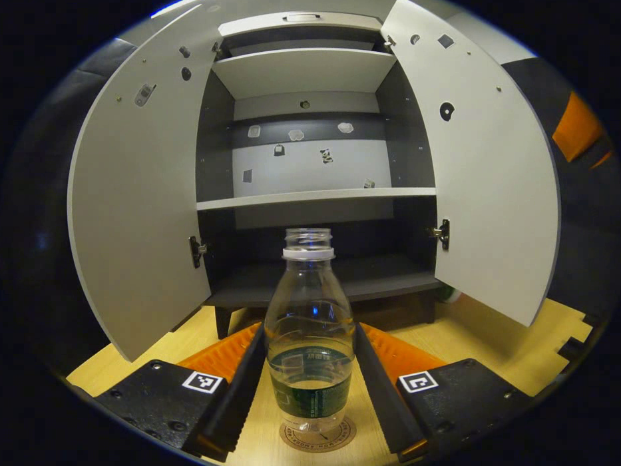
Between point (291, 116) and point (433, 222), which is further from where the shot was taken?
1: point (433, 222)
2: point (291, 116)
2
